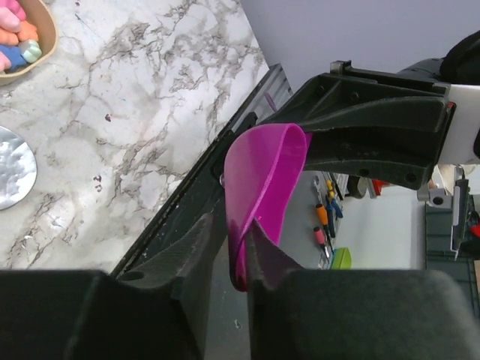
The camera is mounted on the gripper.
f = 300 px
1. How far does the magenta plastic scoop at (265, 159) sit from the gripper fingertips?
Roughly 3.8cm.
